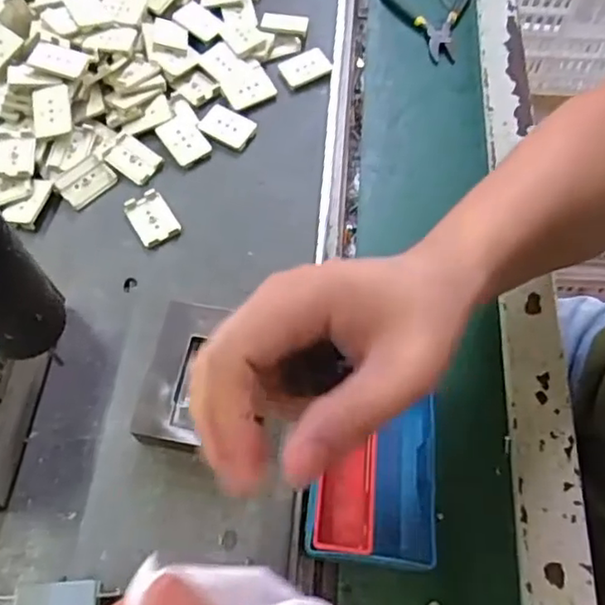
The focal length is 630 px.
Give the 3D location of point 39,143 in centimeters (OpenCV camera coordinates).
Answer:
(-18.9, -11.4, 43.6)

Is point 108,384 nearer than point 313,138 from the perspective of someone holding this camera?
Yes

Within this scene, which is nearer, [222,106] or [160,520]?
[160,520]

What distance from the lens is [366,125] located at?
1.662ft

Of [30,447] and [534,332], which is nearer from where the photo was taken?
[30,447]

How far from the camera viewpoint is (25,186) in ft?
1.381

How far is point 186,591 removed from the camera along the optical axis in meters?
0.168

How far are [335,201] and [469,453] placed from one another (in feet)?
0.660

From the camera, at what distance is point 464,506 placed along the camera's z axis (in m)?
0.384

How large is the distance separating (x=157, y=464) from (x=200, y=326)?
0.080 metres

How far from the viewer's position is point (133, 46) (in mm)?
471

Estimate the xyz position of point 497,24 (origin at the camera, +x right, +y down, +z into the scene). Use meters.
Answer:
(0.177, -0.254, 0.555)

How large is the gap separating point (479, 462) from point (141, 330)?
223 mm

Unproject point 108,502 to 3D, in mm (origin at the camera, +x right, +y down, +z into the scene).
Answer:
(-107, 109, 353)

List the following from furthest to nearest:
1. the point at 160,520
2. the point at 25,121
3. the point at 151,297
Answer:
the point at 25,121 > the point at 151,297 > the point at 160,520

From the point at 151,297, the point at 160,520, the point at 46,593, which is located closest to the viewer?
the point at 46,593

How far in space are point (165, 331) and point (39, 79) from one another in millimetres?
218

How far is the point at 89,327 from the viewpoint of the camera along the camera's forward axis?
396mm

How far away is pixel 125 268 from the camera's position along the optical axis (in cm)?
41.3

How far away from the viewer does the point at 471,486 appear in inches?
15.27

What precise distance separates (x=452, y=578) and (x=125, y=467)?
0.194 m

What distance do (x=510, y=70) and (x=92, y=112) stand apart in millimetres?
352

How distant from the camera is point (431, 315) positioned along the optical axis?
23.6cm
